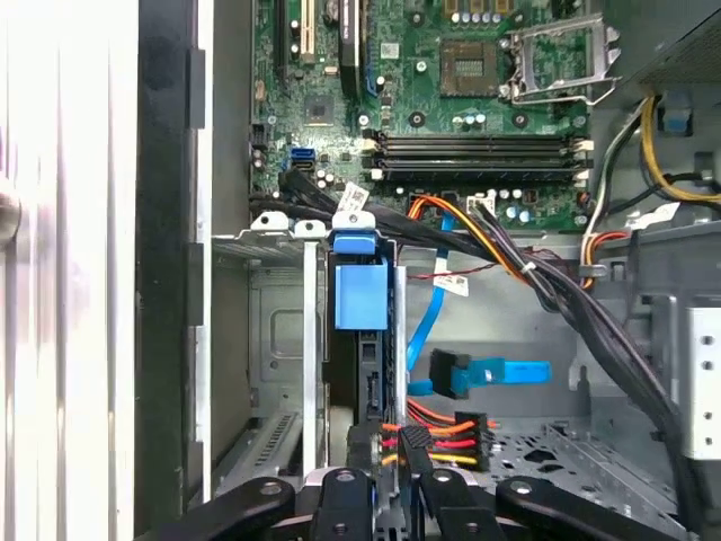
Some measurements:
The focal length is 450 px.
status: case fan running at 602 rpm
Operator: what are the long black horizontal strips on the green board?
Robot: they're the memory slots on the motherboard.
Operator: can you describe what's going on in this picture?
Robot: a black gripper is reaching into an open desktop computer case from the bottom of the view. a green circuit board fills the top, with bundled cables running down the right side and drive bays below. there's a ridged, shiny pale surface off to the left of the case.
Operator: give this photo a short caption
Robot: gripper reaching into an open computer case
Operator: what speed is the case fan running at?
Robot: the case fan is running at 602 rpm.
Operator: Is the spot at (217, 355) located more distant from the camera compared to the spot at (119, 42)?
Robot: no
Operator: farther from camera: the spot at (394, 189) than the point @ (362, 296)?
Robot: yes
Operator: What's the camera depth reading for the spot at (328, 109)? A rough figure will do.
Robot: The distance from the camera to the spot at (328, 109) is 33 centimeters.
